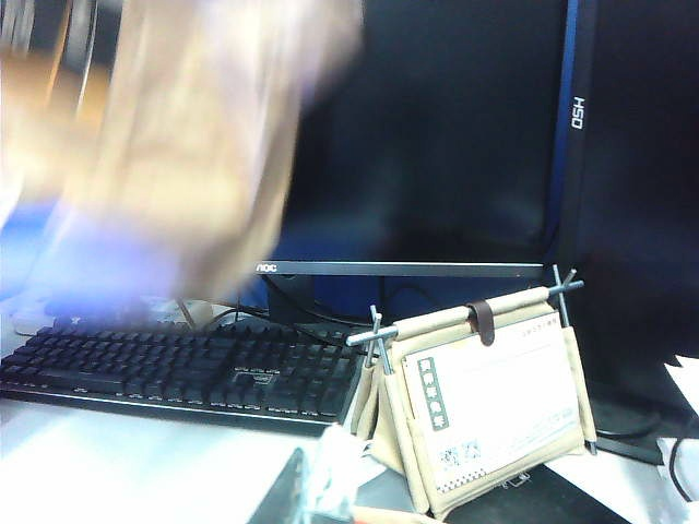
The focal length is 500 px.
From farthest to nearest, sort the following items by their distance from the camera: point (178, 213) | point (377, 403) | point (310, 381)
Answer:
point (310, 381) > point (377, 403) > point (178, 213)

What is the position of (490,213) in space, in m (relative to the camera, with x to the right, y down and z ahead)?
(0.146, -0.051, 0.536)

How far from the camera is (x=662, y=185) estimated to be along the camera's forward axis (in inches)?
16.95

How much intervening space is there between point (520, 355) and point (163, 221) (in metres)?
0.320

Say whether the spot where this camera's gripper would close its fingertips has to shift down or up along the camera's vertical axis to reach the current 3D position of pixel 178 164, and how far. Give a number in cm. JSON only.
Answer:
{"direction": "up", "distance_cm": 10.2}

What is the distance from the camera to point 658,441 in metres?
0.471

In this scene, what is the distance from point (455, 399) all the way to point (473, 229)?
20.1cm

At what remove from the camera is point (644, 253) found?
0.455m

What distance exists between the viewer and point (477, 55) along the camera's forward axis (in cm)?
48.6

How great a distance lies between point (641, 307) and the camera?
18.53 inches

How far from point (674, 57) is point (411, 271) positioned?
0.310 meters

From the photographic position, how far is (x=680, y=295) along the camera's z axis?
0.449 m

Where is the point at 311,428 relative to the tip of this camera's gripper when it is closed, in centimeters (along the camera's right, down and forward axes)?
(-3.5, 13.1, 40.3)

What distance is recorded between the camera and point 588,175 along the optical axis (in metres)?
0.463

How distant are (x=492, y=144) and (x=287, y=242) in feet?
0.815

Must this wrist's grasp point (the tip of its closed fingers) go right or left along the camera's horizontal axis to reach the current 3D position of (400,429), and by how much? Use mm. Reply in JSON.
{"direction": "right", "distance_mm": 45}

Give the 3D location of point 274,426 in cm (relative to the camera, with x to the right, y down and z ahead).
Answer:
(-8.3, 17.0, 51.1)

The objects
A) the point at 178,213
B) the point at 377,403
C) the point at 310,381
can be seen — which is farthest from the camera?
the point at 310,381

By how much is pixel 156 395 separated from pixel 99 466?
3.38 inches

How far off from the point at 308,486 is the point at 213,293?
297 mm

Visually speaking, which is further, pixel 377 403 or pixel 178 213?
pixel 377 403

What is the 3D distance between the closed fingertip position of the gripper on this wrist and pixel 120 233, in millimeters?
287

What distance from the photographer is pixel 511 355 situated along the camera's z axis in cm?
44.4

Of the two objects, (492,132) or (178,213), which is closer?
(178,213)

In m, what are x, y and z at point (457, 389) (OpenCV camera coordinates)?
(0.086, 0.109, 0.421)

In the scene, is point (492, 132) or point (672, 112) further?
point (492, 132)

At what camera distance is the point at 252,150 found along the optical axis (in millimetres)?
341
